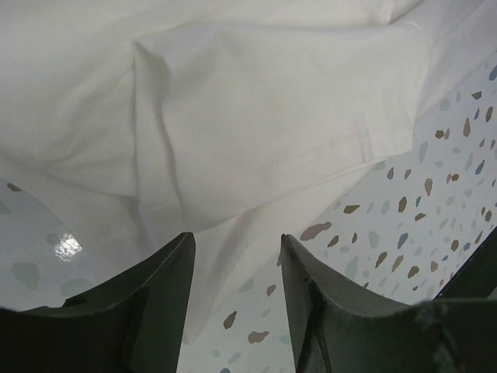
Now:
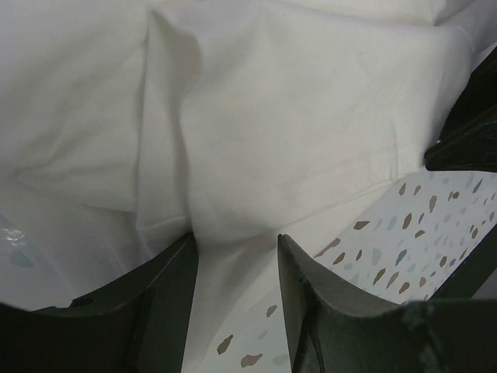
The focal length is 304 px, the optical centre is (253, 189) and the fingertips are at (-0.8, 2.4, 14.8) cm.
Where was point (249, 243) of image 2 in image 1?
[236, 220]
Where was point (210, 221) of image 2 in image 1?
[199, 202]
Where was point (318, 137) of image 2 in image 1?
[286, 130]
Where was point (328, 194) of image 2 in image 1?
[301, 178]
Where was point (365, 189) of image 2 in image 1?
[338, 171]
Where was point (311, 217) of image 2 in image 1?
[287, 197]
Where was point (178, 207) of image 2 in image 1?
[172, 191]
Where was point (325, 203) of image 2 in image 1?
[300, 186]
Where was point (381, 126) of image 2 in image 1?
[347, 115]
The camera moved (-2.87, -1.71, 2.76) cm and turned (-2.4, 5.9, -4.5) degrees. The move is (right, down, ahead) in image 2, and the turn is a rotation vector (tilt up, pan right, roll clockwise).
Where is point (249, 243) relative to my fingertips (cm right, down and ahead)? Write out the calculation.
Same point in image 1: (236, 220)
Lens distortion: small
Corrected for the turn = (236, 220) rotated by (2.4, -5.9, 4.5) degrees = (203, 205)
Shift in x = 203 − 249 = -46 px
Pixels from centre = 203 − 253 = -50 px
Depth = (focal length × move right − pixels from centre × move ahead) ÷ shift = (304 × (-2.87) − (-50) × 2.76) ÷ (-46) = (-872.48 − (-138)) ÷ (-46) = -734.48 ÷ (-46) = 16.0 cm
Right of the camera = (x − centre x) × depth ÷ focal length = (249 − 253) × 16.0 ÷ 304 = -0.2 cm
Down from the camera = (y − centre y) × depth ÷ focal length = (243 − 189) × 16.0 ÷ 304 = 2.8 cm
Offset = (right, down, depth) − fingertips = (-0.2, 2.8, 16.0) − (-0.8, 2.4, 14.8) = (0.6, 0.4, 1.2) cm
Between the fingers? maybe
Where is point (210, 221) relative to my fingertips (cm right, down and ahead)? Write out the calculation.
Same point in image 1: (199, 202)
Lens distortion: small
Corrected for the turn = (199, 202) rotated by (2.4, -5.9, 4.5) degrees = (166, 184)
Shift in x = 166 − 210 = -44 px
Pixels from centre = 166 − 253 = -87 px
Depth = (focal length × move right − pixels from centre × move ahead) ÷ shift = (304 × (-2.87) − (-87) × 2.76) ÷ (-44) = (-872.48 − (-240.12)) ÷ (-44) = -632.36 ÷ (-44) = 14.4 cm
Right of the camera = (x − centre x) × depth ÷ focal length = (210 − 253) × 14.4 ÷ 304 = -2.0 cm
Down from the camera = (y − centre y) × depth ÷ focal length = (221 − 189) × 14.4 ÷ 304 = 1.5 cm
Offset = (right, down, depth) − fingertips = (-2.0, 1.5, 14.4) − (-0.8, 2.4, 14.8) = (-1.2, -0.9, -0.4) cm
Between the fingers? yes
